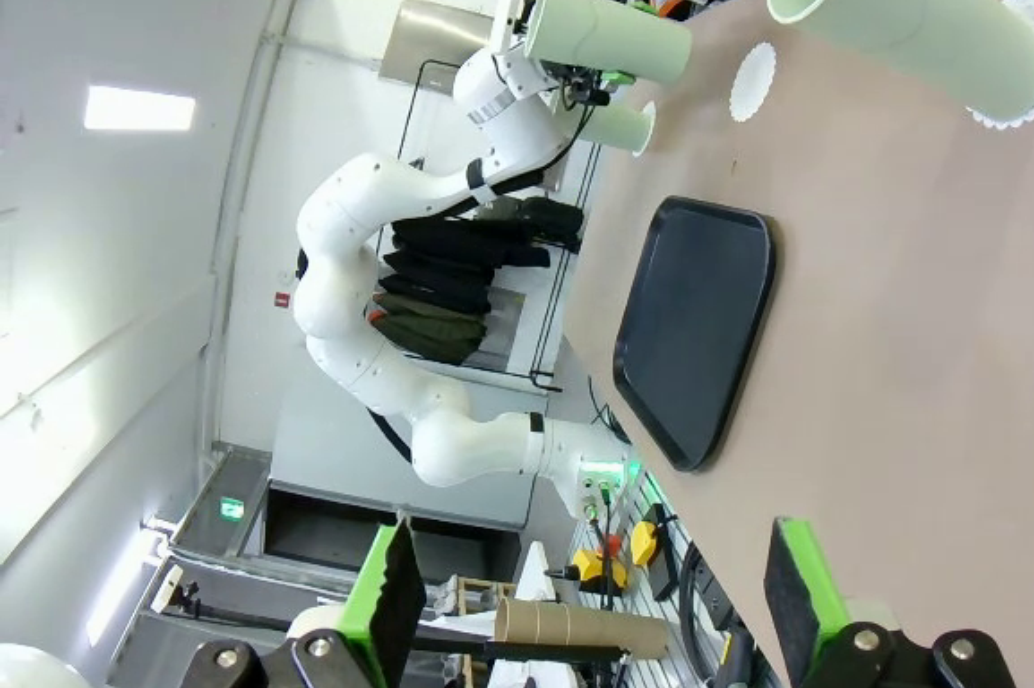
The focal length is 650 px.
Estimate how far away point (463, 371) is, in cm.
460.1
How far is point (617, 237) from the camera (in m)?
1.05
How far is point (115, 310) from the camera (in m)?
2.65
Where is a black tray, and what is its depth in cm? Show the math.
Pixel: (703, 282)
Endpoints: (656, 441), (725, 206)
Size in the image = sqrt((725 - 656)^2 + (441 - 206)^2) = 245 px
True size: about 26.6 cm
Depth = focal length * true size / size in the image = 650 * 26.6 / 245 = 70.6 cm
